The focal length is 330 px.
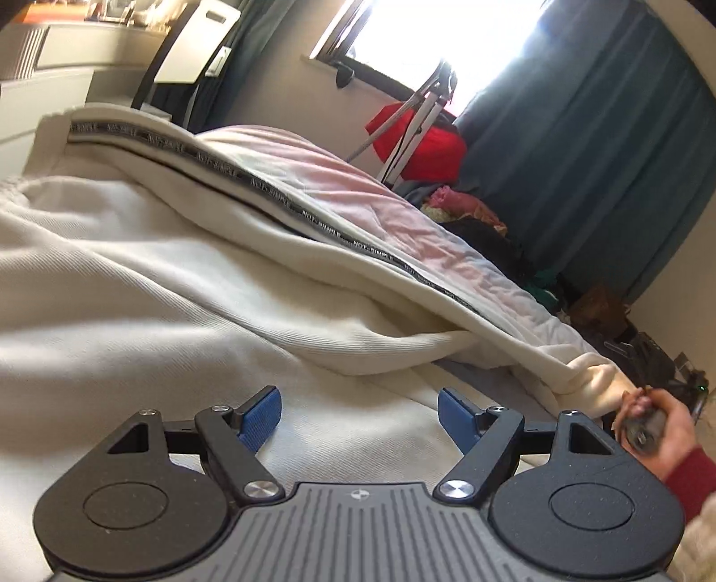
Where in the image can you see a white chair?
[196, 45]

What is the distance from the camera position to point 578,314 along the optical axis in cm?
155.4

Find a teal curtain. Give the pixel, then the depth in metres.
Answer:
(595, 148), 1.245 metres

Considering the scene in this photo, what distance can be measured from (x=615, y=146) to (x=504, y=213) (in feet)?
2.562

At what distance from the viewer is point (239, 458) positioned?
2.79 inches

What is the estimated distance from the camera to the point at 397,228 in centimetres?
45.2

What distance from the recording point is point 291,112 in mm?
1428

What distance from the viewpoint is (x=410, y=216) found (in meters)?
0.508

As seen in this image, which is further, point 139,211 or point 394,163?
point 394,163

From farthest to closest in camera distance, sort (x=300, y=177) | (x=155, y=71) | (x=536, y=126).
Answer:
1. (x=536, y=126)
2. (x=155, y=71)
3. (x=300, y=177)

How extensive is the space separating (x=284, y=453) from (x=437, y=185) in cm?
141.4

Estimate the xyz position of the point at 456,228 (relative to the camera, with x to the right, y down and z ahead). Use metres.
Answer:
(0.345, -0.309, 1.156)

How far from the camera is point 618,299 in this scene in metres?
1.449

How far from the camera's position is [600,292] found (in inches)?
59.31

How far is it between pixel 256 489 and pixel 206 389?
0.089 metres

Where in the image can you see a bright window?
(425, 35)

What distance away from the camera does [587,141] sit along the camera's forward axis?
124.0 cm

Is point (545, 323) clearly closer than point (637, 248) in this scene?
Yes

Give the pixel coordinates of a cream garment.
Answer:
(188, 286)

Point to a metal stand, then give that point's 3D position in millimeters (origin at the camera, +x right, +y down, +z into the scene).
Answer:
(415, 134), at (178, -586, 973)

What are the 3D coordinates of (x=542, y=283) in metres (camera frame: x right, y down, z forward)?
(0.760, -0.124, 1.256)

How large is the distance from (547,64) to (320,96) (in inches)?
44.57
